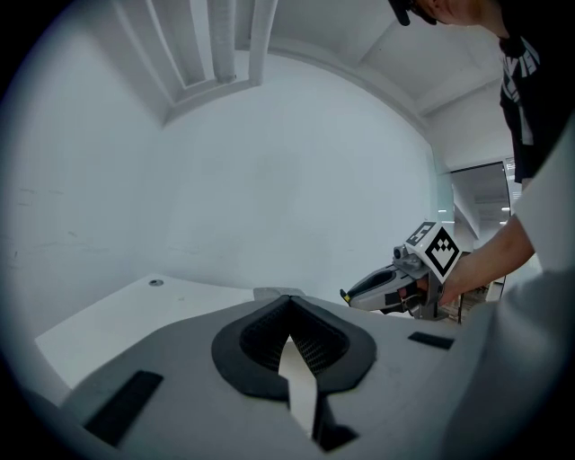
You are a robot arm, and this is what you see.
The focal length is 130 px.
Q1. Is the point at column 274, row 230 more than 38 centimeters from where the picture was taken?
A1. Yes.

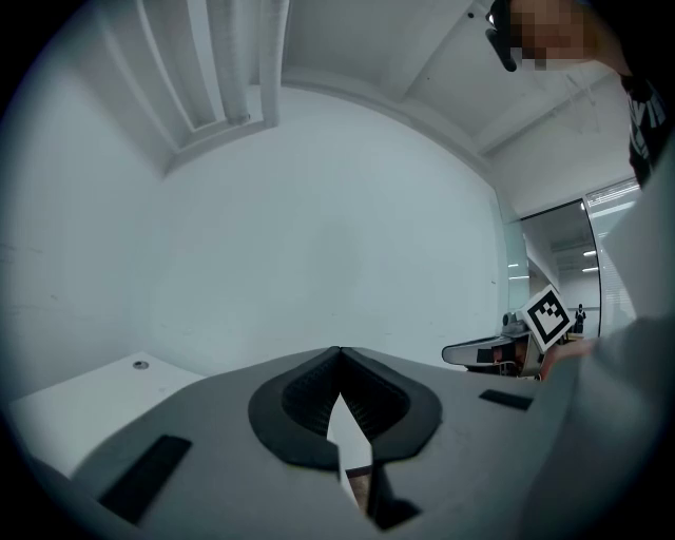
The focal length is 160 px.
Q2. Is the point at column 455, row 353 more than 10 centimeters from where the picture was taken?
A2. Yes.

